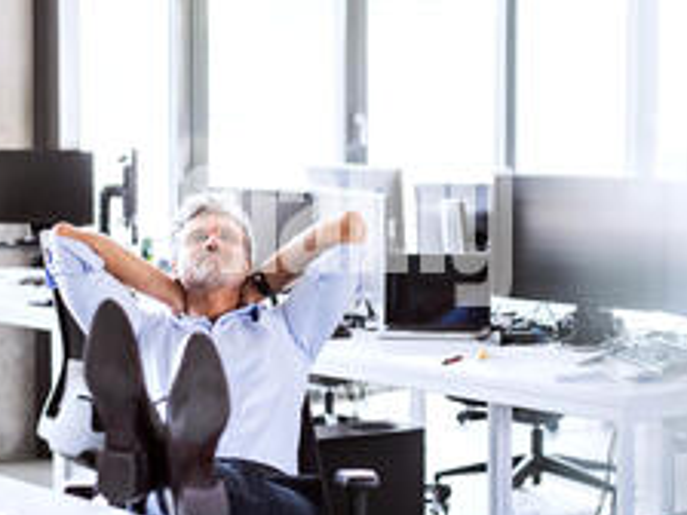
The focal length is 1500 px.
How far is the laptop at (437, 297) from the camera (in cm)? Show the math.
Edge pixels: (384, 293), (489, 293)
Real size ≈ 32.3 cm
Apparent size = 489 − 384 = 105 px
Depth = focal length × real size / apparent size = 1500 × 32.3 / 105 = 461.4 cm
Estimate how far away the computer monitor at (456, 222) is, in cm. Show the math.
Edge pixels: (414, 217), (488, 217)
Real size ≈ 24.1 cm
Apparent size = 488 − 414 = 74 px
Depth = focal length × real size / apparent size = 1500 × 24.1 / 74 = 488.5 cm
